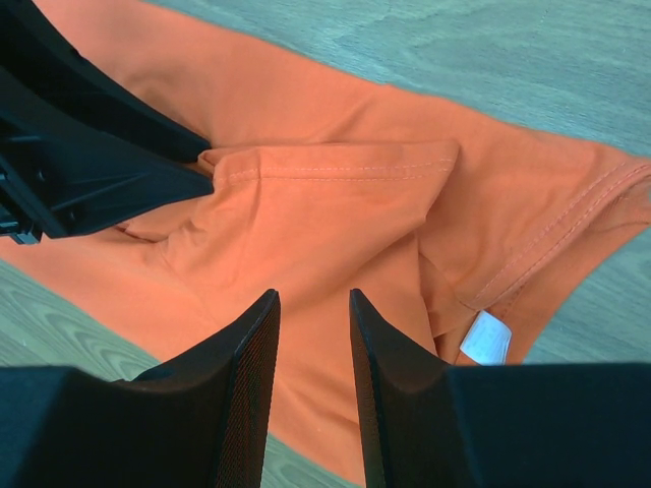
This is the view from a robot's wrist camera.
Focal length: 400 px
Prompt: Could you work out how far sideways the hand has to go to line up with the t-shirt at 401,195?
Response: 4.2 cm to the right

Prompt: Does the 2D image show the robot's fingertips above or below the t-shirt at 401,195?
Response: below

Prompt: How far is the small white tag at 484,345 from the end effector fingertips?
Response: 10.3 cm

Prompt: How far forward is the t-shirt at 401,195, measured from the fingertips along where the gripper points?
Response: 6.7 cm

